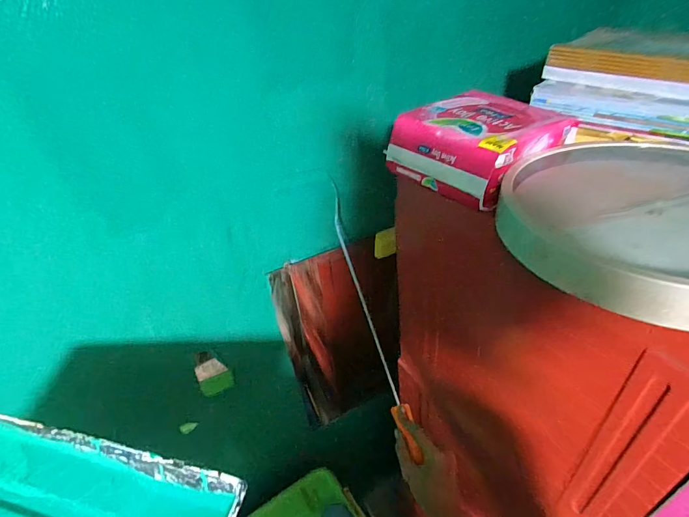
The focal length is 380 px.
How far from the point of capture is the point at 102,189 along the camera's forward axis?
645 mm

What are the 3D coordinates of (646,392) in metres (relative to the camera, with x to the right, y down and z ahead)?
(0.287, 0.127, 0.357)

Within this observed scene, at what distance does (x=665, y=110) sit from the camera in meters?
0.466

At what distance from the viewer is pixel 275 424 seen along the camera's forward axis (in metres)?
1.184

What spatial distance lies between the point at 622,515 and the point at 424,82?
73.2 cm

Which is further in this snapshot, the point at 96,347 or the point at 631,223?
the point at 96,347

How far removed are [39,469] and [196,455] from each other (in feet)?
2.188

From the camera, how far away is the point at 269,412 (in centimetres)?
118.4

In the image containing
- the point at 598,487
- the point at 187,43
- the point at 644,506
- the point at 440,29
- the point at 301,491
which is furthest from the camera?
the point at 301,491

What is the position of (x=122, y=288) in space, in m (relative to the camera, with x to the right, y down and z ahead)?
(-0.425, 0.057, 0.720)

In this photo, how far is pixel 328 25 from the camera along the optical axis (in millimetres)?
660

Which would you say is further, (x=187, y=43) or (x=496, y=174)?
(x=187, y=43)

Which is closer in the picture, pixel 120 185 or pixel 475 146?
pixel 475 146

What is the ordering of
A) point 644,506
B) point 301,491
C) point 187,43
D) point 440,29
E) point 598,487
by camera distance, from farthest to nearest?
point 301,491
point 440,29
point 187,43
point 598,487
point 644,506

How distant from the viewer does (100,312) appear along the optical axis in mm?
710

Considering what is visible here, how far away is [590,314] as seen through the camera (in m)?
0.420

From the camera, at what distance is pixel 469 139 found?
0.451 metres

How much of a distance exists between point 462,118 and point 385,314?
57.3cm

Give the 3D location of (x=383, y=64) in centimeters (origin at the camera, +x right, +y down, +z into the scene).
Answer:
(7.4, -36.4, 70.3)

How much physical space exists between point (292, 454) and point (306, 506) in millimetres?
150

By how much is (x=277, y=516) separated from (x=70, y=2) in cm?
126.0

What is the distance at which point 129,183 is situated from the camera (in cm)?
66.2

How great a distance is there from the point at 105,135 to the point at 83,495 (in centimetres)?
50.9
